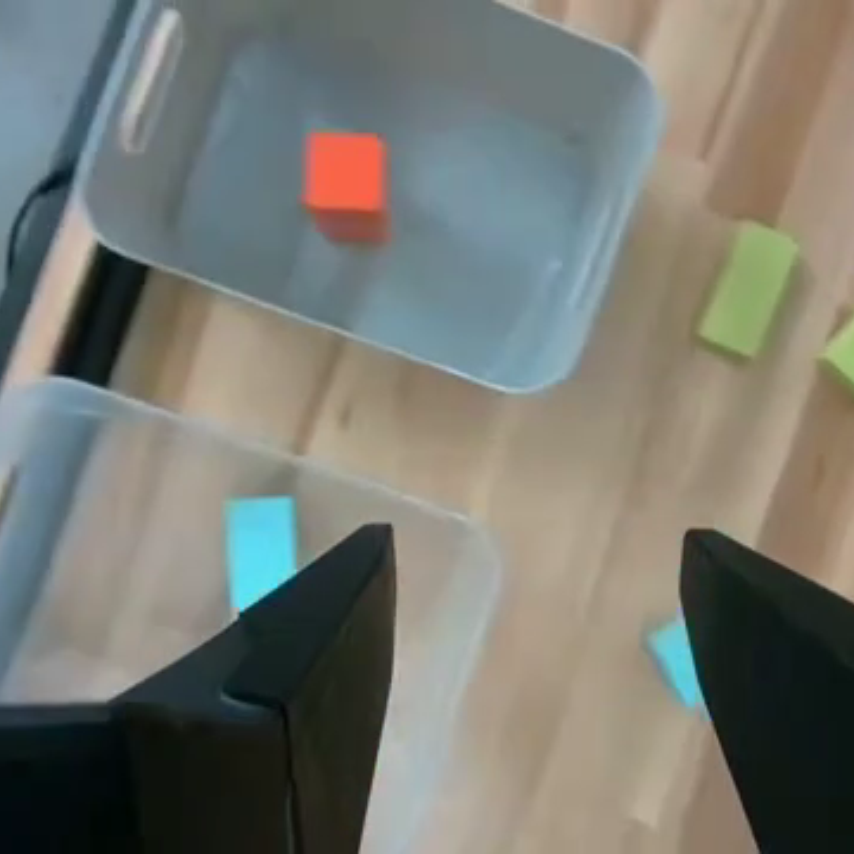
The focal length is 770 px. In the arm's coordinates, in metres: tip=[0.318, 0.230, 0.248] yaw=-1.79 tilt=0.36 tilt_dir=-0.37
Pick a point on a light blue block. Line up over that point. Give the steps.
Light blue block: pixel (262, 518)
Spot straight below the gripper: (485, 480)
Offset right in the image ≈ -0.099 m
Offset up in the image ≈ -0.015 m
Image right, in the arm's axes = (cos(yaw), sin(yaw)) = (cos(-1.79), sin(-1.79)) = (-0.217, -0.976)
Image up, in the arm's axes = (-sin(yaw), cos(yaw)) = (0.976, -0.217)
Move = offset right × image right + offset up × image up = -0.099 × (-0.217, -0.976) + (-0.015) × (0.976, -0.217) = (0.007, 0.100) m
New position = tip + move = (0.318, 0.230) + (0.007, 0.100) = (0.325, 0.330) m
Length of the move = √(0.007² + 0.100²) = 0.100 m
Lined up to begin with (within 0.02 m)? 0.100 ≥ 0.02, so no
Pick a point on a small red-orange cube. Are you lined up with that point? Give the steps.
Small red-orange cube: pixel (347, 155)
Spot straight below the gripper: (485, 480)
Offset right in the image ≈ -0.056 m
Offset up in the image ≈ 0.130 m
Image right, in the arm's axes = (cos(yaw), sin(yaw)) = (cos(-1.79), sin(-1.79)) = (-0.217, -0.976)
Image up, in the arm's axes = (-sin(yaw), cos(yaw)) = (0.976, -0.217)
Move = offset right × image right + offset up × image up = -0.056 × (-0.217, -0.976) + 0.130 × (0.976, -0.217) = (0.139, 0.026) m
New position = tip + move = (0.318, 0.230) + (0.139, 0.026) = (0.457, 0.256) m
Length of the move = √(0.139² + 0.026²) = 0.141 m
Lined up (within 0.02 m)? 0.141 ≥ 0.02, so no
